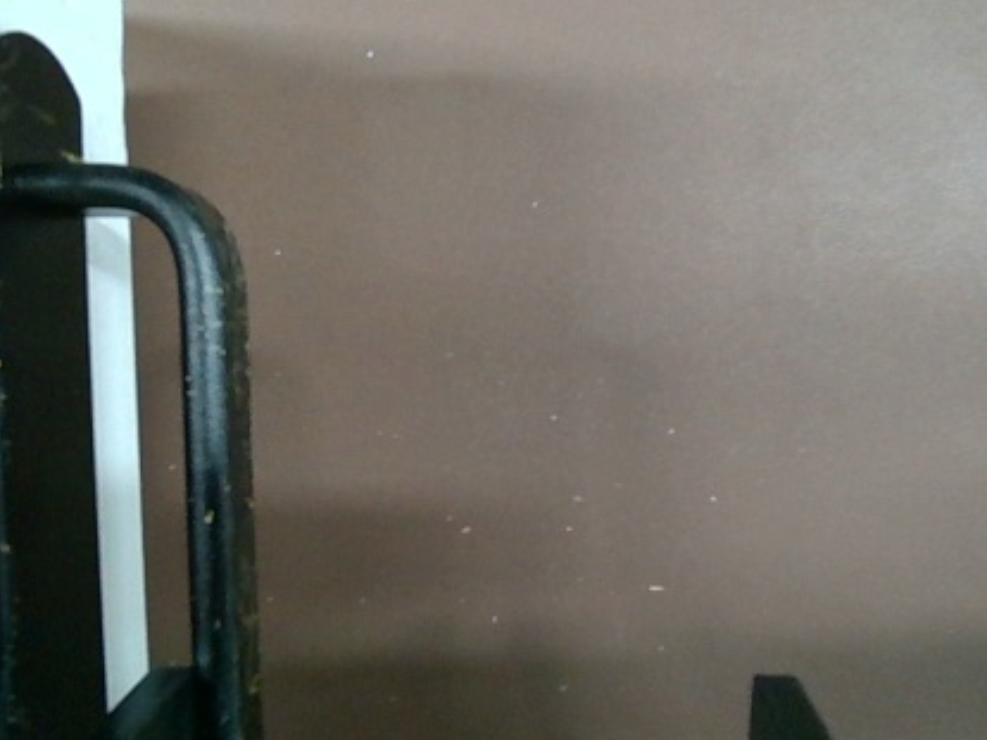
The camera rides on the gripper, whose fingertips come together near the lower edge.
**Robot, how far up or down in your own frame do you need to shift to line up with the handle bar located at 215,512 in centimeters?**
Up by 4.5 cm

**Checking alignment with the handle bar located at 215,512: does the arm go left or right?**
Left

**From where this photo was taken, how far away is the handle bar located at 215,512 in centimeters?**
13.7 cm

